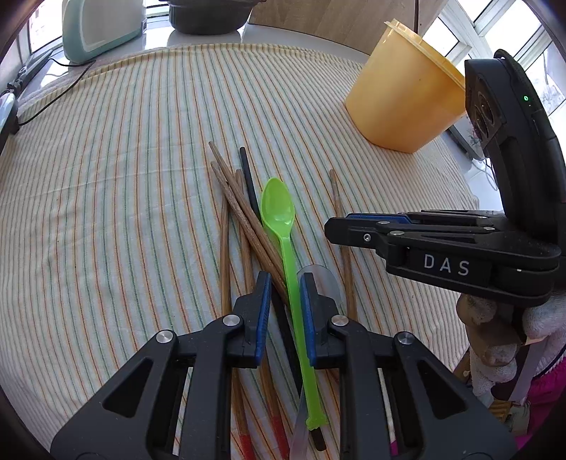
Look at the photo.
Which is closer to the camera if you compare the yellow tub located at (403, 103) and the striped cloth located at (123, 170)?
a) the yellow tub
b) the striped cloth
b)
